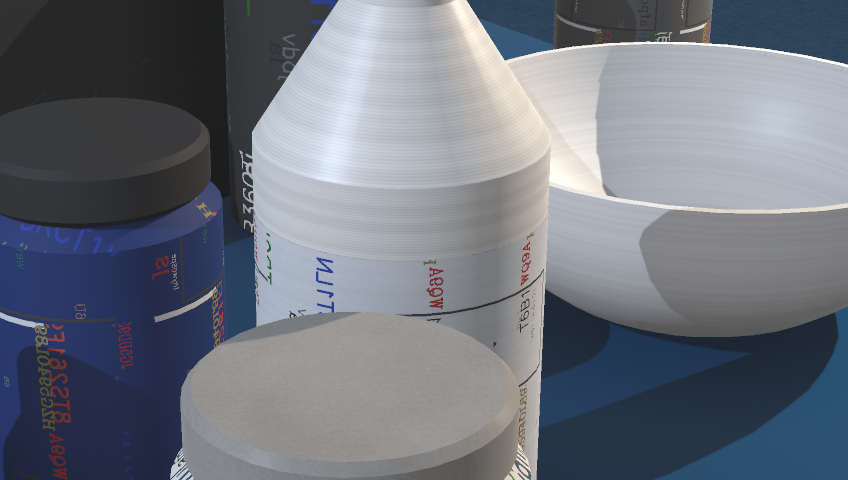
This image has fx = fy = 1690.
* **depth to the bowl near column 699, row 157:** 645 millimetres
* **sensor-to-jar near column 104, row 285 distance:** 420 millimetres
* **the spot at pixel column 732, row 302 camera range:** 510 millimetres
